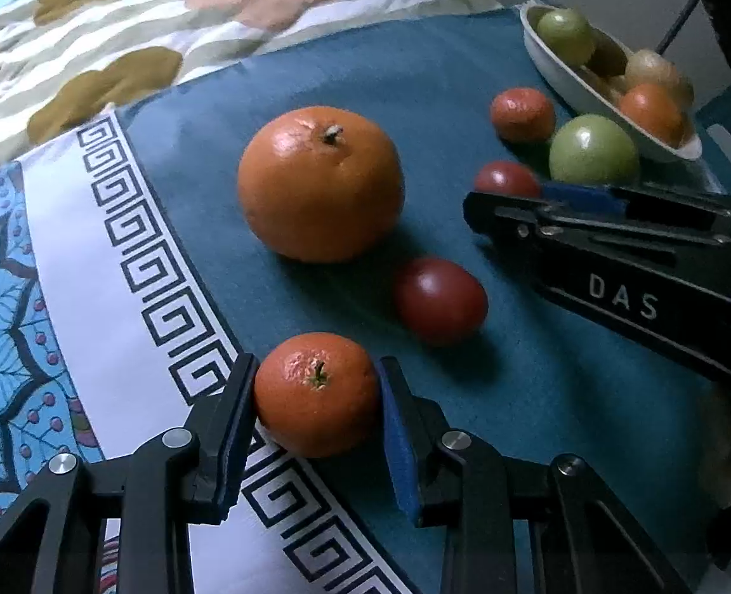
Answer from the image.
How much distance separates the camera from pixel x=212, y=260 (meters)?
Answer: approximately 0.146 m
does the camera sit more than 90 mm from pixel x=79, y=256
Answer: yes
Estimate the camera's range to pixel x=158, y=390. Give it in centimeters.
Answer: approximately 12.1 cm
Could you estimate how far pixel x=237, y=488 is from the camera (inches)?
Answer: approximately 3.0 in
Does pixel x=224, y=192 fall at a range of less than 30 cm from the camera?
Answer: yes
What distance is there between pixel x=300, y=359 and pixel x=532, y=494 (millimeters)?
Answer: approximately 66 mm
